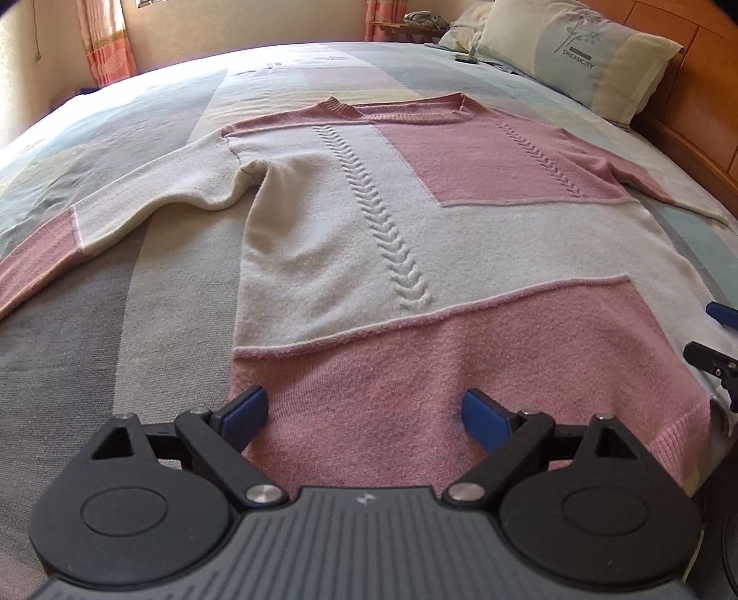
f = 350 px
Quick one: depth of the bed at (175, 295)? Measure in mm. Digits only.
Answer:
193
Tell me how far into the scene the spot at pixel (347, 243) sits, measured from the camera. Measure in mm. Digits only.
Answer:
225
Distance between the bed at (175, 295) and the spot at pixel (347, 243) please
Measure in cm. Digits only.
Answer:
11.7
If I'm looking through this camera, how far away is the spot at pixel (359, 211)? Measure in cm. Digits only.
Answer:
24.9
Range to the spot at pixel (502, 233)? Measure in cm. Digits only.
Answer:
24.4
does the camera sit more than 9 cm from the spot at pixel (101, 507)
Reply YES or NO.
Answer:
NO
